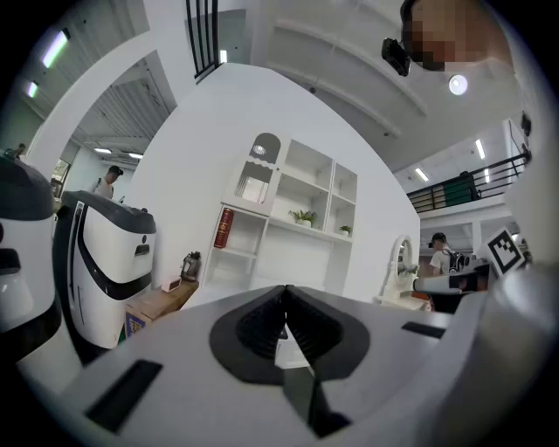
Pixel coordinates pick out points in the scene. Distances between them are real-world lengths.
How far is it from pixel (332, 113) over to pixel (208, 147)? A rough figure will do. around 174cm
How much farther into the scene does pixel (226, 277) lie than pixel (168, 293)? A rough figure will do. around 34cm
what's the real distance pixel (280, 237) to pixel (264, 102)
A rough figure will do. around 161cm
